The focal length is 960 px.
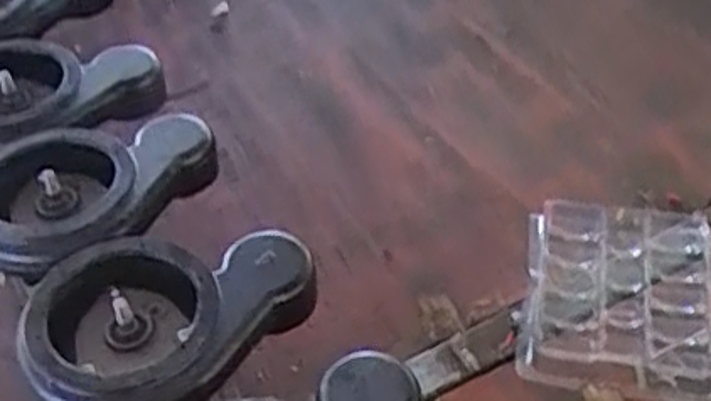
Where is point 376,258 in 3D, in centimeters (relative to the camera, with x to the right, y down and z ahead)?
(1.8, 5.1, 84.6)

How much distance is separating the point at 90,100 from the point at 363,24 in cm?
44.5

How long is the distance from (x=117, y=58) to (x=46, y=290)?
0.232m

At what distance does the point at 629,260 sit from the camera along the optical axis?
78.6 cm

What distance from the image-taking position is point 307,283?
1.846 ft

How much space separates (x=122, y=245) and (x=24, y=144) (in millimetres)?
146

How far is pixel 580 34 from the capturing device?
1150mm

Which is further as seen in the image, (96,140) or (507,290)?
(507,290)

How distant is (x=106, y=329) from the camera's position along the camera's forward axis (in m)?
0.550

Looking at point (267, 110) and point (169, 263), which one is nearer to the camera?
point (169, 263)

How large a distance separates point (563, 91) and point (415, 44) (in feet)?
0.596

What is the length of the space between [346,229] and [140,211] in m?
0.251

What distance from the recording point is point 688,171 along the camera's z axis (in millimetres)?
910

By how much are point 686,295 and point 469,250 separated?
189 mm

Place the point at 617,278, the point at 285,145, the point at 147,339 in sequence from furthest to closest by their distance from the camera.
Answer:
1. the point at 285,145
2. the point at 617,278
3. the point at 147,339

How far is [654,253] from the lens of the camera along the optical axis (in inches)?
31.31

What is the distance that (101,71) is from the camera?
750 mm

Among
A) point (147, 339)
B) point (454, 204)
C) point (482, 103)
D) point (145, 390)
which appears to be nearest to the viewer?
point (145, 390)

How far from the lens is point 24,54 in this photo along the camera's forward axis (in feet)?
2.376

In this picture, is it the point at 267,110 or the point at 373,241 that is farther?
the point at 267,110

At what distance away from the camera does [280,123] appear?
3.649 ft

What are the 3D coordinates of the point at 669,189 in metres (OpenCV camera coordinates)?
(0.287, -0.010, 0.887)

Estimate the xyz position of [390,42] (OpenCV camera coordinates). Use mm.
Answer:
(40, -182, 1117)
